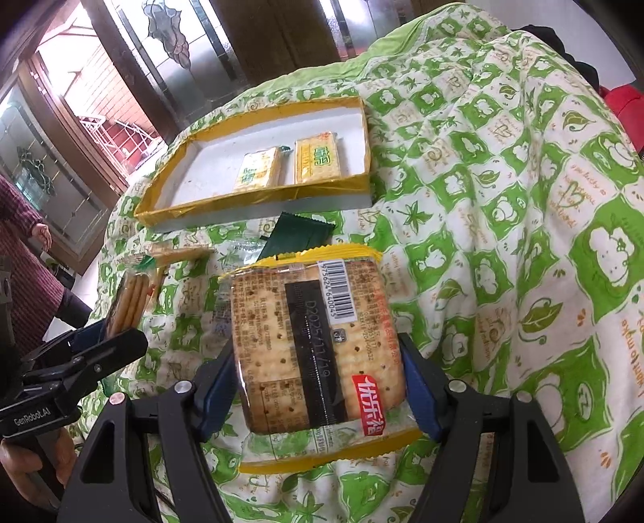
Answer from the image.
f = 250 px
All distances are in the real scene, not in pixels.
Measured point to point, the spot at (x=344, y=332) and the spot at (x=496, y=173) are 19 centimeters apart.
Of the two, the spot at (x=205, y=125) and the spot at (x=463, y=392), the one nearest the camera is the spot at (x=463, y=392).
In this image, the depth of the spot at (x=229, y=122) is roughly 32 centimeters.
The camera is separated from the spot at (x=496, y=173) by 16 centimeters.
